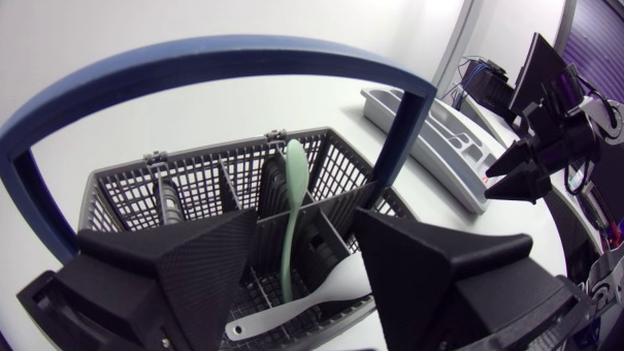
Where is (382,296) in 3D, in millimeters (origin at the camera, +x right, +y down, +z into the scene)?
(26, 46, 77)

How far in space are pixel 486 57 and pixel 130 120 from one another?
2.35 meters

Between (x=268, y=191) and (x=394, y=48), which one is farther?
(x=394, y=48)

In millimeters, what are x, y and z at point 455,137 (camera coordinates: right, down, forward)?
(335, -80, 467)

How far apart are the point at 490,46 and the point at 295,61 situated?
2280 millimetres

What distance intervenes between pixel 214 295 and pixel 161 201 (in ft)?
0.34

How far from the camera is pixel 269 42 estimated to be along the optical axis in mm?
59

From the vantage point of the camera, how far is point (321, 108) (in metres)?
0.49

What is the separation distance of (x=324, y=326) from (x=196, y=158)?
0.14 m

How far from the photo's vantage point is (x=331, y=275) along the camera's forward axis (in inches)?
5.27

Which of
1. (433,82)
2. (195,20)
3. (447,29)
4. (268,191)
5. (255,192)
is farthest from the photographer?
(447,29)

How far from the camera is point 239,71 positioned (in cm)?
5.7

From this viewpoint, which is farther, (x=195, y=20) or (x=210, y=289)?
(x=195, y=20)

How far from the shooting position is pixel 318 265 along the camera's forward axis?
6.50 inches

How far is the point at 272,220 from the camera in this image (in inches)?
5.44

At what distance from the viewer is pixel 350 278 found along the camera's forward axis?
129 millimetres

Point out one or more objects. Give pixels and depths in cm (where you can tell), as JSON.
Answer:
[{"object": "white utensil", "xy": [293, 309], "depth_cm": 13.6}, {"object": "cutlery basket", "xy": [191, 188]}, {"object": "pale green spoon", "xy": [292, 193], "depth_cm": 12.7}]

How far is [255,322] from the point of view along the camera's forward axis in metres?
0.14
